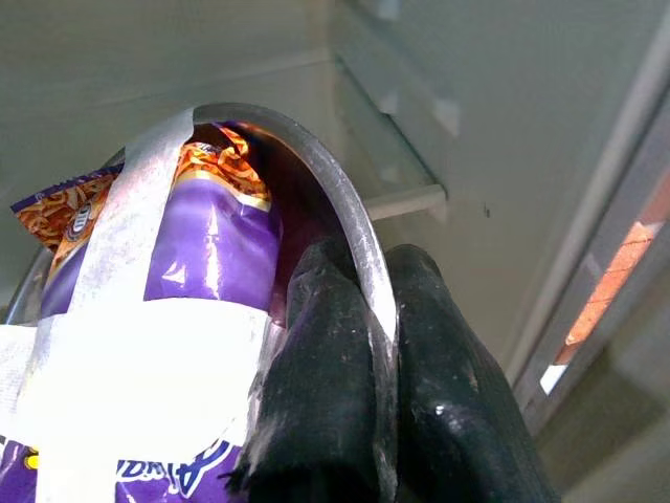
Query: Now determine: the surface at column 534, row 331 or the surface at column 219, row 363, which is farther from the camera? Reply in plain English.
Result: It's the surface at column 534, row 331.
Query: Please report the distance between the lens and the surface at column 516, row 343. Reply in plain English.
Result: Looks like 21.0 cm.
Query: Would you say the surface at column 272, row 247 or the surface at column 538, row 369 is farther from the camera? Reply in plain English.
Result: The more distant is the surface at column 538, row 369.
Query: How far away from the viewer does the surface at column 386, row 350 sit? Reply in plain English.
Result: It's 6.8 cm away.
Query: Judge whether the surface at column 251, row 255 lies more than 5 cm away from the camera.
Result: yes
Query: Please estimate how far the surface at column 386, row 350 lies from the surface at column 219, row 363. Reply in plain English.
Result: I'd say 4.8 cm.
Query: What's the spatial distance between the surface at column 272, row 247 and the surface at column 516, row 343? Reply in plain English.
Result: Best guess: 15.3 cm.
